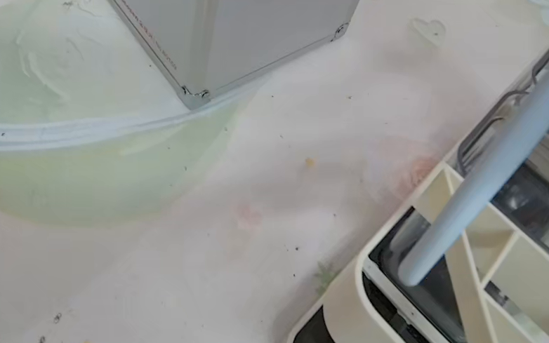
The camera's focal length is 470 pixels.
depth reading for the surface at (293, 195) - 309 millimetres
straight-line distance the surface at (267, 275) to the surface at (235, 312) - 27 millimetres
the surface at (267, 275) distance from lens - 279 millimetres
